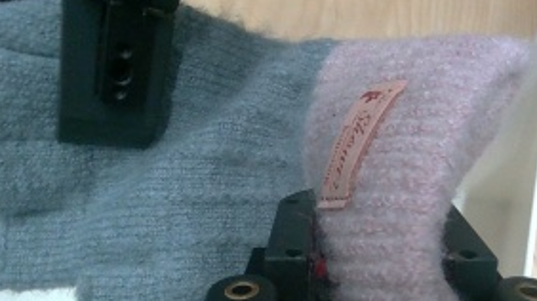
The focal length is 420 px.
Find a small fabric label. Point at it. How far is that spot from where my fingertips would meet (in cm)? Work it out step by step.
Where the fingertips would meet: pixel (359, 241), depth ≈ 11.4 cm
Small fabric label: pixel (358, 143), depth ≈ 9.2 cm
Forward = object depth − fingertip depth = 9.2 − 11.4 = -2.2 cm
Right of the fingertips ≈ -0.2 cm
Down from the fingertips ≈ -2.3 cm
Total distance = √(forward² + right² + down²) = √((-2.2)² + (-0.2)² + (-2.3)²) = 3.2 cm
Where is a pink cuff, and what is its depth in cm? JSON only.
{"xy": [397, 221], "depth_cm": 8.2}
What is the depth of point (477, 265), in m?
0.075
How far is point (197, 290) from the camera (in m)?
0.110
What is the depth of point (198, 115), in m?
0.127
